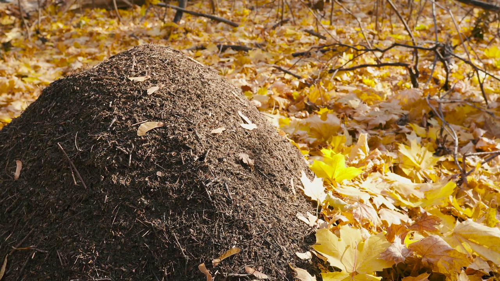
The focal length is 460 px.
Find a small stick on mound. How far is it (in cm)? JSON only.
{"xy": [72, 166], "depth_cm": 71.2}
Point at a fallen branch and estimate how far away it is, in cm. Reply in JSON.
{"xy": [222, 48], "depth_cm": 191.0}
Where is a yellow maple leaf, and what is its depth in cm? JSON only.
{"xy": [352, 251], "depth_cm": 68.7}
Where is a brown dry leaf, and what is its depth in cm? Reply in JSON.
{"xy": [440, 255], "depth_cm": 68.9}
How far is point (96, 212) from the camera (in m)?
0.677
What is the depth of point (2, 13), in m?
2.437
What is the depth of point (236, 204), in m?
0.701
